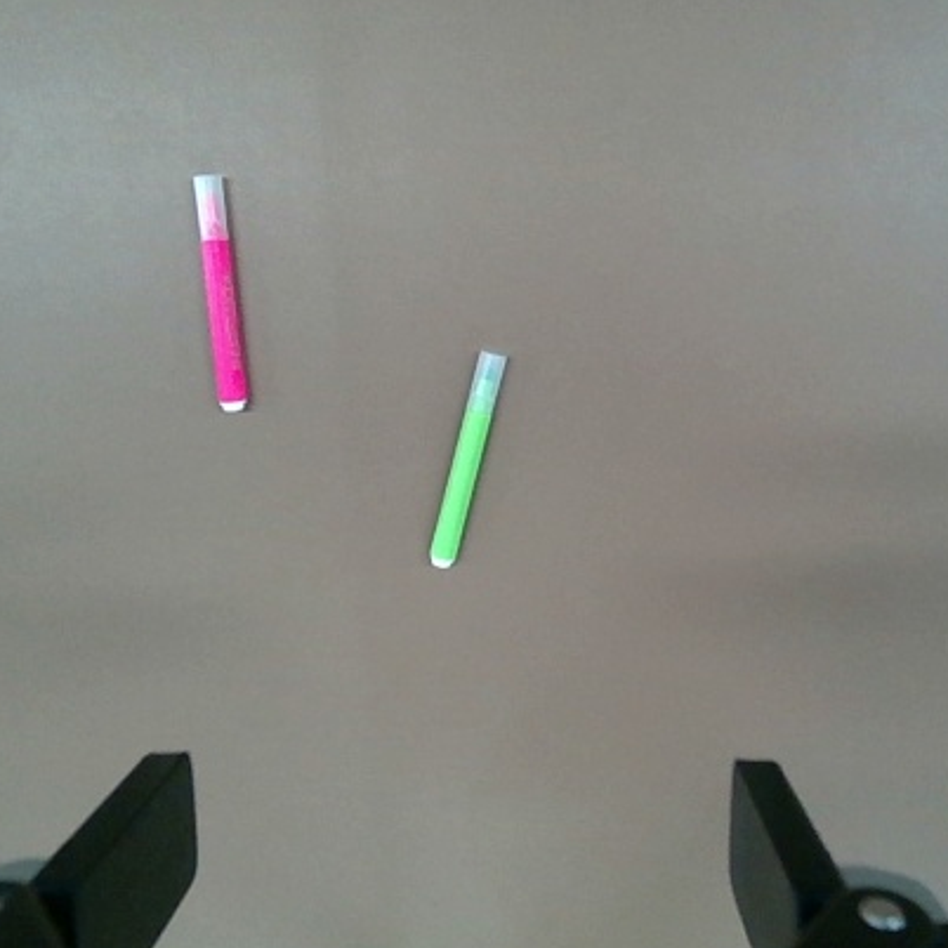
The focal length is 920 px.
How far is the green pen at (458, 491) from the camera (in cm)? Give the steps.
True size ≈ 13.4 cm
Edges: (440, 567), (493, 352)
Apparent size = √((493 − 440)² + (567 − 352)²) = 221 px
Depth = focal length × true size ÷ apparent size = 920 × 13.4 ÷ 221 = 55.8 cm
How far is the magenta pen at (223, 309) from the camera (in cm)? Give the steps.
True size ≈ 13.2 cm
Edges: (207, 176), (235, 410)
Apparent size = √((235 − 207)² + (410 − 176)²) = 236 px
Depth = focal length × true size ÷ apparent size = 920 × 13.2 ÷ 236 = 51.5 cm
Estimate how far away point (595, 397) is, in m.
0.539
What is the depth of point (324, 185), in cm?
51.4
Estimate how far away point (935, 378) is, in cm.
53.6
